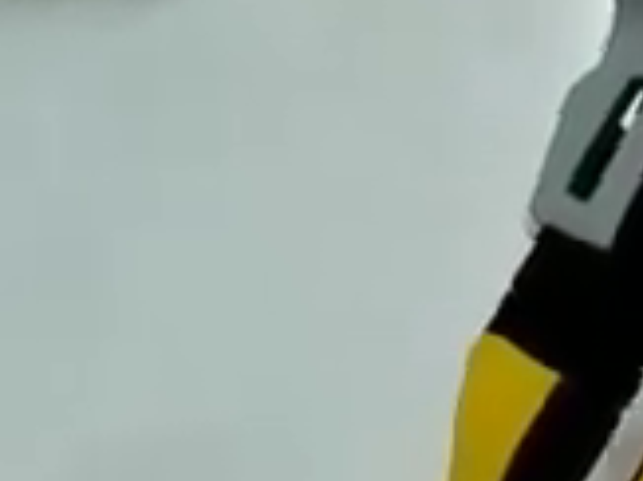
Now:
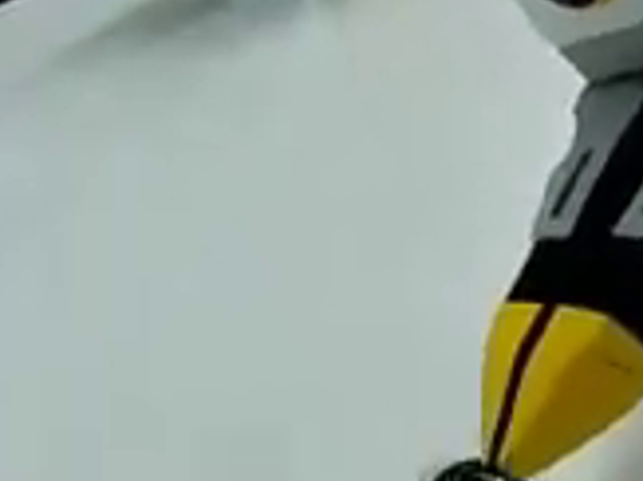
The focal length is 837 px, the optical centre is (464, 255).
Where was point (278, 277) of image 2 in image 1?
[160, 250]
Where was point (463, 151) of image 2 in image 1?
[441, 100]
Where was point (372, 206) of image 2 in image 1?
[309, 162]
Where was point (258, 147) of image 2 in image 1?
[176, 88]
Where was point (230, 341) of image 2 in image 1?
[74, 338]
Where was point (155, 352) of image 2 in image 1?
out of view
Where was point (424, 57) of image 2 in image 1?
out of view
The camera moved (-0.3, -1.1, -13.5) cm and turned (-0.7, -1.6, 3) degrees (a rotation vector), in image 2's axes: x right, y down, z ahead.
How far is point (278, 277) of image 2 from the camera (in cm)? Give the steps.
Match in image 1: (160, 250)
Lens distortion: too large to triangulate
Depth ≈ 41.0 cm
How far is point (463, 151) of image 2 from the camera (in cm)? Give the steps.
Match in image 1: (441, 100)
Lens distortion: small
Corrected for the turn = (441, 100) rotated by (0.7, 1.6, -3) degrees = (456, 90)
Shift in y = 90 - 151 = -61 px
Pixels from centre = 90 - 255 = -165 px
Depth = (focal length * move down - pixels from centre * move ahead) / shift = (837 * (-1.1) - (-165) * (-13.5)) / (-61) = (-920.7 - 2227.5) / (-61) = -3148.2 / (-61) = 51.6 cm
